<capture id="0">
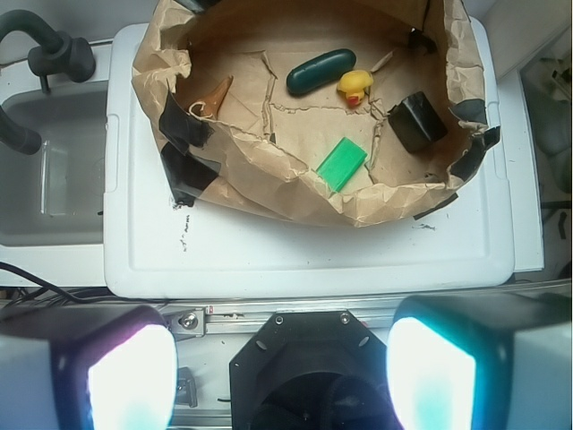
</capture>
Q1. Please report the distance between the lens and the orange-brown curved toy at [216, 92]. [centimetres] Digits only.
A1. 29.8

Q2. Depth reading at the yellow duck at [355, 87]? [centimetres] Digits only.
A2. 28.0

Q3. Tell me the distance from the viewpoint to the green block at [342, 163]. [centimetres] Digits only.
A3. 28.7

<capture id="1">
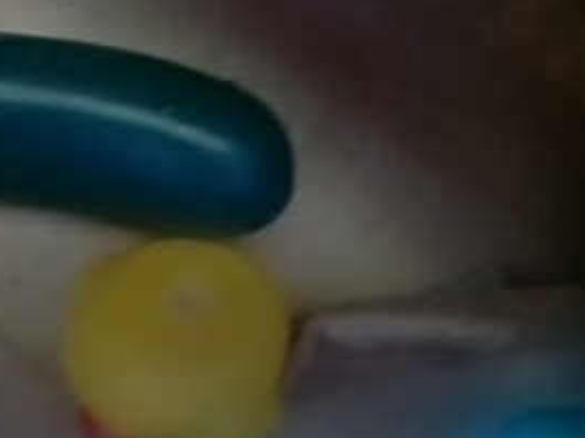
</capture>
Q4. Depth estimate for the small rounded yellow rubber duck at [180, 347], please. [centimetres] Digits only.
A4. 9.3

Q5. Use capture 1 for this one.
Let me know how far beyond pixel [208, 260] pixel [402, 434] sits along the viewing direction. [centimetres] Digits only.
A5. 2.2

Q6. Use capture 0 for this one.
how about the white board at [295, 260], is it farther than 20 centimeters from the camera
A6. Yes

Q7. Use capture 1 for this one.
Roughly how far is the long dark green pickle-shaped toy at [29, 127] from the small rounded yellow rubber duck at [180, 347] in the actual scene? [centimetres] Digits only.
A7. 3.5

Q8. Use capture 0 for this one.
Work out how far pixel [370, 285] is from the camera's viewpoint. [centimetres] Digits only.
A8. 29.1

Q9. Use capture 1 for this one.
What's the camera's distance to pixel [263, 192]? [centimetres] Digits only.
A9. 9.6

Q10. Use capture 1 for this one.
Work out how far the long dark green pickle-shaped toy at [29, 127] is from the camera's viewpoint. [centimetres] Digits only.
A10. 8.8

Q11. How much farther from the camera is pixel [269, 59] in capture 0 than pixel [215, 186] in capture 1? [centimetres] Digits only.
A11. 21.4

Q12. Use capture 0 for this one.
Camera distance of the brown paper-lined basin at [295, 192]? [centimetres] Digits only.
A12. 18.1

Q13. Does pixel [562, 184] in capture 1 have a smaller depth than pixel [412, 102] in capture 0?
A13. Yes

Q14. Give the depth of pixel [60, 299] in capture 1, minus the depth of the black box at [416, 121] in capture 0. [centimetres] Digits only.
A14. -14.6

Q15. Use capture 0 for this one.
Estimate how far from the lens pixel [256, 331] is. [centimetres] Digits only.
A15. 29.1

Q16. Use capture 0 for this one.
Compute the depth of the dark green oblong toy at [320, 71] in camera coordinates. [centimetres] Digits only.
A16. 28.8

